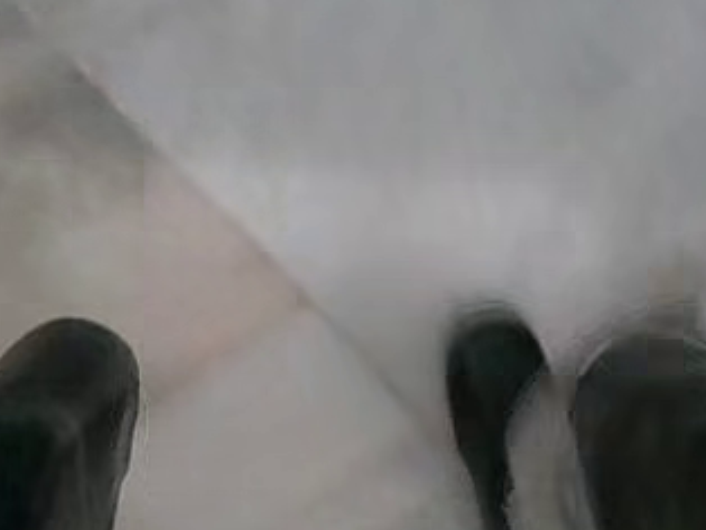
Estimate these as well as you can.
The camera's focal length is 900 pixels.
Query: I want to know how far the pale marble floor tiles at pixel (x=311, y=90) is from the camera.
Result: ~58.1 centimeters
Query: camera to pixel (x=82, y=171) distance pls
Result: ~57.5 centimeters
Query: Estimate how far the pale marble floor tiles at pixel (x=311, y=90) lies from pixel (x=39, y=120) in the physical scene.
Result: ~17.5 centimeters
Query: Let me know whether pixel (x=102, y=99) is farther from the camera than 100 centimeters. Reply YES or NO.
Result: NO
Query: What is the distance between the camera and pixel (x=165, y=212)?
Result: ~57.6 centimeters
